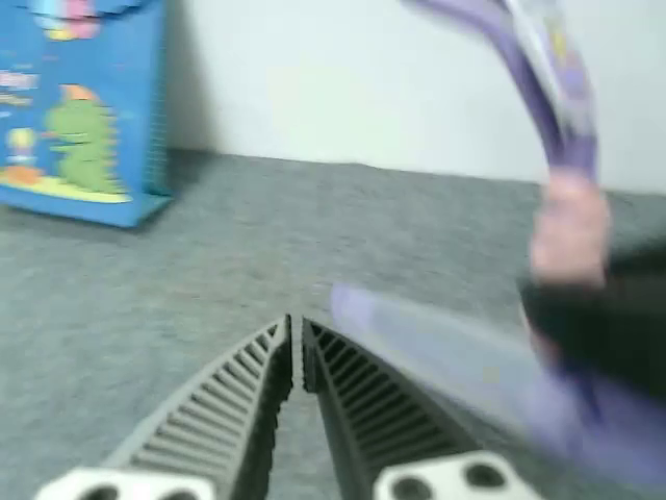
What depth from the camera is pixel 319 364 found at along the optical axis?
0.370 ft

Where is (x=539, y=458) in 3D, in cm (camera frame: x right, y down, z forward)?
(13.4, 13.4, 30.3)

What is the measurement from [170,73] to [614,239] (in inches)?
19.26

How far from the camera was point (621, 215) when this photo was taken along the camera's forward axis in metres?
0.476

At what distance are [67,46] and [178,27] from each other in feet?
0.353

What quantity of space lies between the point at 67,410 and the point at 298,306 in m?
0.184

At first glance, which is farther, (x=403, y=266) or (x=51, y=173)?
(x=51, y=173)

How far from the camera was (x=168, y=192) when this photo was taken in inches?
19.90

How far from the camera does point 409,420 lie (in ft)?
0.298

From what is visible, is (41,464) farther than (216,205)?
No

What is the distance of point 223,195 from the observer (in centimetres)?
51.8

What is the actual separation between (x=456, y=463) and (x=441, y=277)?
1.158ft

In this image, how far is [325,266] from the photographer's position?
1.424 feet

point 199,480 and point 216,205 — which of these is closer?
point 199,480

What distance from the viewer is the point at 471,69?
46.1cm

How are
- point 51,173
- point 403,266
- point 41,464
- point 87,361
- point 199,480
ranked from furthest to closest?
point 51,173 > point 403,266 > point 87,361 > point 41,464 > point 199,480

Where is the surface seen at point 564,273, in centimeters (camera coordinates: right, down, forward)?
(5.5, 0.5, 11.1)

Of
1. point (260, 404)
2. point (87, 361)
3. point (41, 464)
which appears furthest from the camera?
point (87, 361)

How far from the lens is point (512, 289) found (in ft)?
1.340

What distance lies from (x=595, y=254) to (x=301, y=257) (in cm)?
34.6

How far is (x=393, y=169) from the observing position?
547 millimetres

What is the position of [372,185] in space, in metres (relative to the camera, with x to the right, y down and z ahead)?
(0.046, -0.072, 0.524)

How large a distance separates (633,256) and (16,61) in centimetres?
55.2
